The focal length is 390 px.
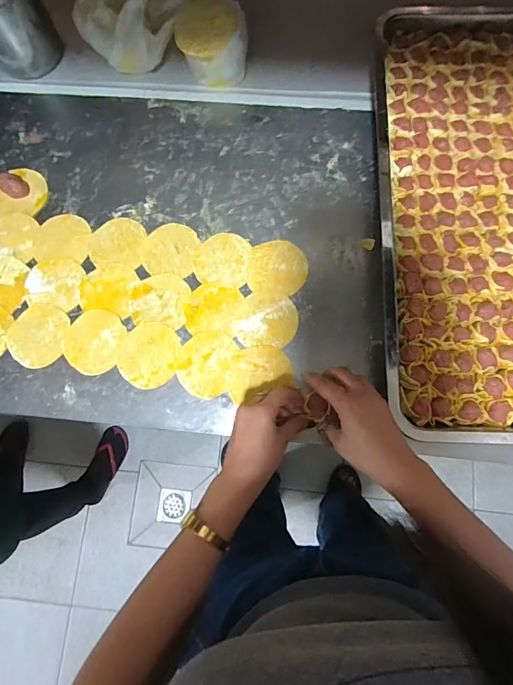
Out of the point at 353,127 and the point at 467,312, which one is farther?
the point at 353,127

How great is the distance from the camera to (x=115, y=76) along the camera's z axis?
0.61m

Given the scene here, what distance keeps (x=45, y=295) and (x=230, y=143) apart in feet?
1.12

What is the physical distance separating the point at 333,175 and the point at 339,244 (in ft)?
0.34

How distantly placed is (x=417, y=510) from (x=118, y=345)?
1.287ft

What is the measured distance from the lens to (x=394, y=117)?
0.53m

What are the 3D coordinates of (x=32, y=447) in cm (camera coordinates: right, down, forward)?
(-72.3, 33.7, 129.1)

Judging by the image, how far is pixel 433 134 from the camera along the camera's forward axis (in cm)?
52.1

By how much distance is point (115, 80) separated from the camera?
60.2 cm

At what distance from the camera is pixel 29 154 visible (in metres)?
0.58

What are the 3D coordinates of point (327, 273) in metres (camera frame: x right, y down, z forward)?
(0.096, -0.094, 0.527)

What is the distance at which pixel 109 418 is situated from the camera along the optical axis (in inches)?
19.76

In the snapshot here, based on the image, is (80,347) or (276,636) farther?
(80,347)

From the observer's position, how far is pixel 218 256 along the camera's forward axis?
539 millimetres

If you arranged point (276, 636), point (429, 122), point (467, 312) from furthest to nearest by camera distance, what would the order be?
point (429, 122) > point (467, 312) > point (276, 636)

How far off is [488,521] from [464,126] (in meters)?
1.14

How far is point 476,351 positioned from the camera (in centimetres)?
46.3

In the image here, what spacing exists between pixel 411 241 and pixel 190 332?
30.6cm

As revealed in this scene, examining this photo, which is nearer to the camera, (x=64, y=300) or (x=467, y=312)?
(x=467, y=312)

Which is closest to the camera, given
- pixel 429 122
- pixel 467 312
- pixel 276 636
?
pixel 276 636

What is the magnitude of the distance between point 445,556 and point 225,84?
25.24 inches

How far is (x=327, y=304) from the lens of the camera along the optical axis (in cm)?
52.0

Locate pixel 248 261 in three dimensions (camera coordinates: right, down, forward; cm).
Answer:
(-1.0, -11.1, 53.4)
